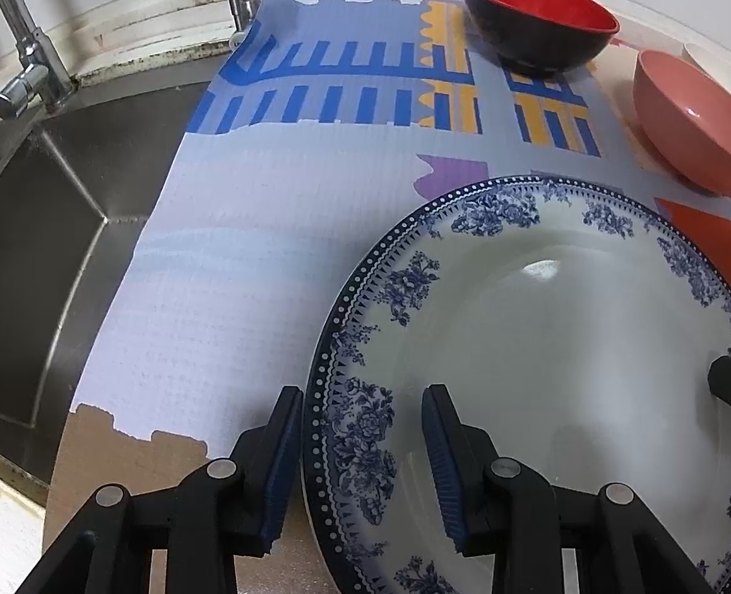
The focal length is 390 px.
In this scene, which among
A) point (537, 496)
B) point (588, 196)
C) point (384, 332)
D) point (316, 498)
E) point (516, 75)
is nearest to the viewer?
point (537, 496)

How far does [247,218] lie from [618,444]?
0.612 feet

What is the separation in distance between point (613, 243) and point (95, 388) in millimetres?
241

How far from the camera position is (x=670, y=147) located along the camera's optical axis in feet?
0.55

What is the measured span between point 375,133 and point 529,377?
148mm

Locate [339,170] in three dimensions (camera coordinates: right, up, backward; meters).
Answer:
(-0.013, 0.063, -0.186)

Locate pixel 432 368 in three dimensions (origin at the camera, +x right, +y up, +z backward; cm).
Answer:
(2.2, -2.3, -12.4)

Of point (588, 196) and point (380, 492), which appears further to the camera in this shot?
point (588, 196)

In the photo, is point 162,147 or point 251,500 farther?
point 162,147

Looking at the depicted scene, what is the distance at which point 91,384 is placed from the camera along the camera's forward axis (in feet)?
0.46

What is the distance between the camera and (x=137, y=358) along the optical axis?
146mm

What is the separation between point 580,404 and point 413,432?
2.56 inches

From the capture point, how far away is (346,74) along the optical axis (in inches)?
9.02

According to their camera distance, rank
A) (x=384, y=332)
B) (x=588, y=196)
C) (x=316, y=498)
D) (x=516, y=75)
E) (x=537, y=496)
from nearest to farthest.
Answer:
(x=537, y=496) < (x=316, y=498) < (x=384, y=332) < (x=588, y=196) < (x=516, y=75)

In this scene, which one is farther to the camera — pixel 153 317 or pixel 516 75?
pixel 516 75

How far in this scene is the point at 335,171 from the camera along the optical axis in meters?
0.19

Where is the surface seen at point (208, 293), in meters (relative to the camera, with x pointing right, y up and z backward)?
(-0.068, 0.002, -0.159)

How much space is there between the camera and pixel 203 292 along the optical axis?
0.521 feet

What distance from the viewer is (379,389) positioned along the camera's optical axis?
115mm

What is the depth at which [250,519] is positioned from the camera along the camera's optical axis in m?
0.07

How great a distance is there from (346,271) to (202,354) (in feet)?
0.22

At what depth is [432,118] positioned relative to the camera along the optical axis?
0.669ft

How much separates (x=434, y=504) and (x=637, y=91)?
0.26 meters
